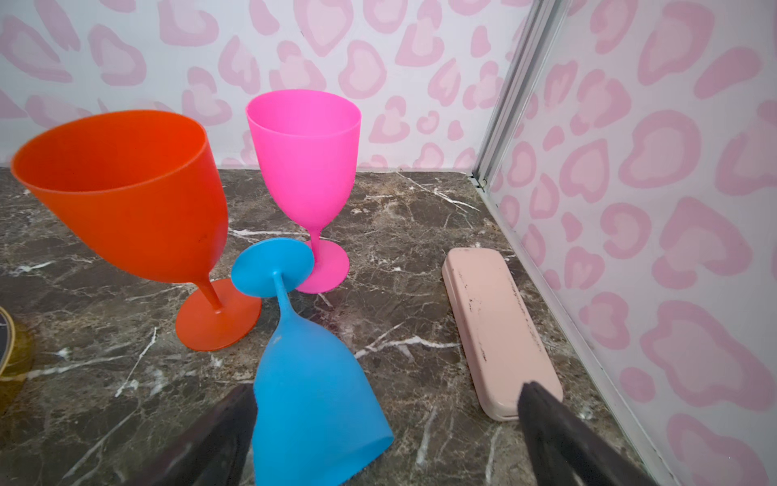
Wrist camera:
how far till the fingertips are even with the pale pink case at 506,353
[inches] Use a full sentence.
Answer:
Moving straight along its axis, the tool tip reaches the level of the pale pink case at 506,353 after 4.5 in.
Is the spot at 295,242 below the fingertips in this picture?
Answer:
No.
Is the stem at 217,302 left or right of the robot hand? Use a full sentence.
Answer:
Aligning the TCP with the stem at 217,302 requires a shift to the left.
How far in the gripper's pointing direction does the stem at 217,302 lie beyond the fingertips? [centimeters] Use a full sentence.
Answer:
The axial distance from the jaws to the stem at 217,302 is 14.5 cm.
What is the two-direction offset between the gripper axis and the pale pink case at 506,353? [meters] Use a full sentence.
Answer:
To center the pale pink case at 506,353 on the tool axis, the gripper moves 0.109 m to the right and 0.103 m down.
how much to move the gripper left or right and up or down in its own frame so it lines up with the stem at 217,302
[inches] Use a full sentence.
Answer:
To center the stem at 217,302 on the tool axis, the gripper moves 6.2 in to the left and 2.9 in down.
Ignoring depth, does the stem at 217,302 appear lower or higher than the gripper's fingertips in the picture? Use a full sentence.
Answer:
The stem at 217,302 is higher in the picture.
